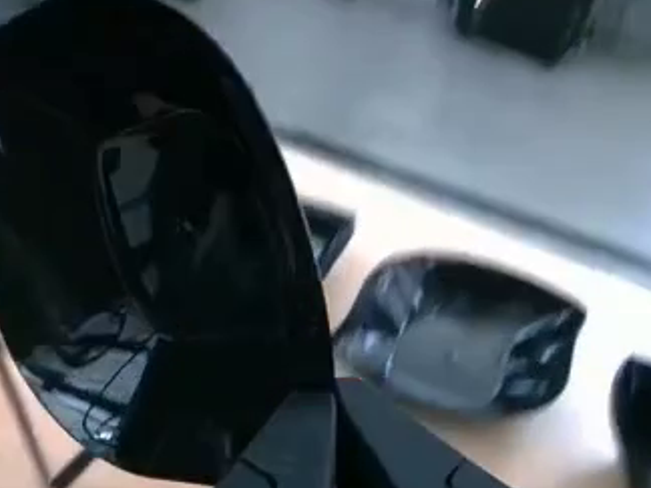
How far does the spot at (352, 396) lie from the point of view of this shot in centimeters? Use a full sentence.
The spot at (352, 396) lies at roughly 9.5 cm from the camera.
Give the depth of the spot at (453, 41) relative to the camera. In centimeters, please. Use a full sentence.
From the viewpoint of this photo, the spot at (453, 41) is 281.0 cm away.
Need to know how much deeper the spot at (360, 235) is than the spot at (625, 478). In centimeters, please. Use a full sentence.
The depth gap between the spot at (625, 478) and the farther spot at (360, 235) is 9.1 cm.
